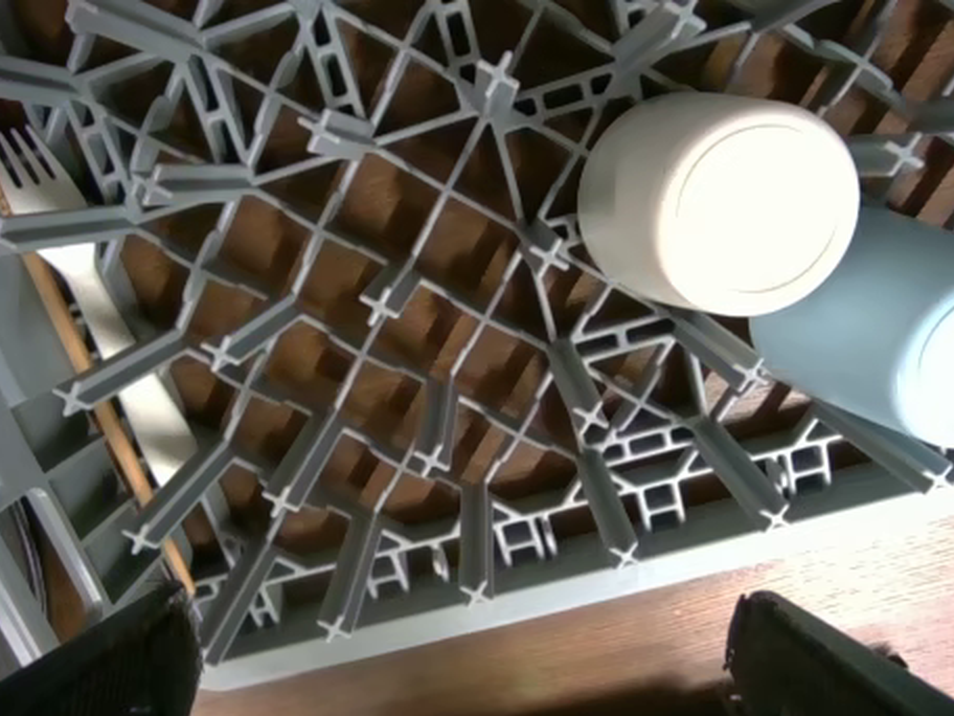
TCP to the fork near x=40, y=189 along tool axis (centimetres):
20.5
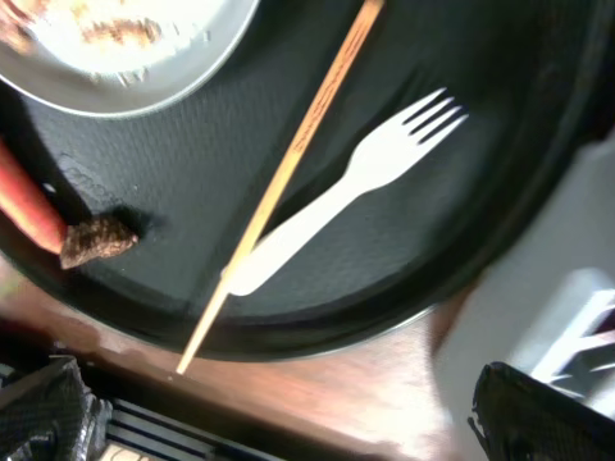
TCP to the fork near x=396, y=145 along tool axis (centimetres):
13.0
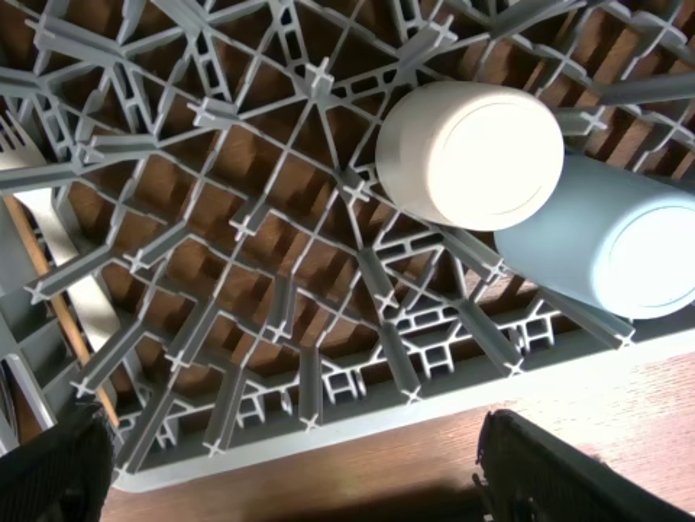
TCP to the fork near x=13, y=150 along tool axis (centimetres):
21.0
